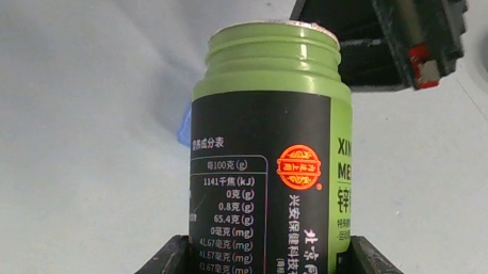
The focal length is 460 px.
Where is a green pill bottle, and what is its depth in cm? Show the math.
Pixel: (272, 98)
Edges: (189, 210), (349, 213)
Span in pixels = √((349 - 189)² + (213 - 210)²) = 160 px
Actual span ≈ 4.5 cm
Distance = focal length × actual span / span in pixels = 460 × 4.5 / 160 = 12.9 cm
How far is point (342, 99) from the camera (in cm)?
12.9
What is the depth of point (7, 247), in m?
0.257
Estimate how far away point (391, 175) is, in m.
0.307
